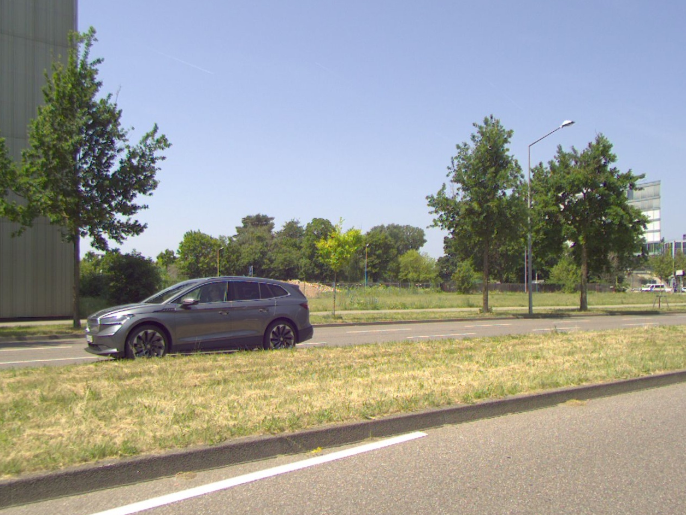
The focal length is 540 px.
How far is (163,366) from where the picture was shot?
7232 mm

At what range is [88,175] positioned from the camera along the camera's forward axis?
1798 centimetres

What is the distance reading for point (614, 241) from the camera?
36904mm

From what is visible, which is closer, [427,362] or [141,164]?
[427,362]

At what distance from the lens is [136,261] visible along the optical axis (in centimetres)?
3001

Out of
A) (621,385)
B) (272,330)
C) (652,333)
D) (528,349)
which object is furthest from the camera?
(652,333)

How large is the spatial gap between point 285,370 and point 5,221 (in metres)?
20.2

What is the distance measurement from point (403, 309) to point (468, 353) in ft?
67.8

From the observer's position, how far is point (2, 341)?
13263 millimetres

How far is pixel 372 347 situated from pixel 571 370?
3.32 m

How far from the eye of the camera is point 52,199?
56.5 ft

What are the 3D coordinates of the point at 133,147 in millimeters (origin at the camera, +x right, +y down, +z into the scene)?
(-7083, -3567, 17689)

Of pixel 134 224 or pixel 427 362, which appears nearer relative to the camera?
pixel 427 362

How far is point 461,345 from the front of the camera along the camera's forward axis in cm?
1034

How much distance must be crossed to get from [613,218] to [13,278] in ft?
111

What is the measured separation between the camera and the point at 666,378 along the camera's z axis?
8443 millimetres

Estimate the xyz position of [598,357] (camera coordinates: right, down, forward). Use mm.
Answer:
(4116, 1565, 9122)

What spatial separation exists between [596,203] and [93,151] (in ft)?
95.6

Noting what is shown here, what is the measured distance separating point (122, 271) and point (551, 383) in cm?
2755

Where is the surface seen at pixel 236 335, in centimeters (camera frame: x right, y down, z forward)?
(-209, 147, 1031)

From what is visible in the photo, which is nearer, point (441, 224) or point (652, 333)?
point (652, 333)

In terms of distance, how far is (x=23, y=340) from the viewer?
1354 centimetres

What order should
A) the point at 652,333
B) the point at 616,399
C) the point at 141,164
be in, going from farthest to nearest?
the point at 141,164, the point at 652,333, the point at 616,399
